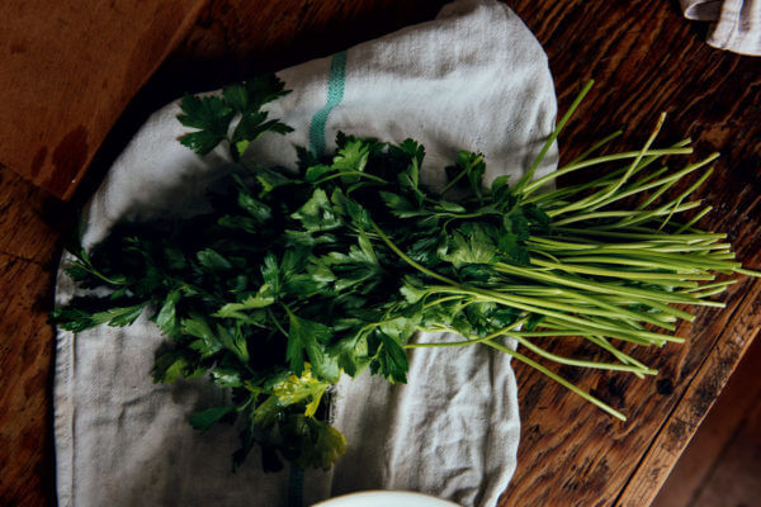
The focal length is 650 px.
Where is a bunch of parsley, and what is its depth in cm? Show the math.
Position in the image: (387, 269)
Edges: (52, 314), (727, 249)
Size in the image = √((727 - 52)² + (314 - 249)²) = 678 px
Actual size ≈ 35.0 cm
Distance from the camera = focal length · actual size / size in the image = 650 · 35.0 / 678 = 33.6 cm
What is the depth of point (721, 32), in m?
0.385
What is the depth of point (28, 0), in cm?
34.3
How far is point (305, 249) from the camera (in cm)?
31.4
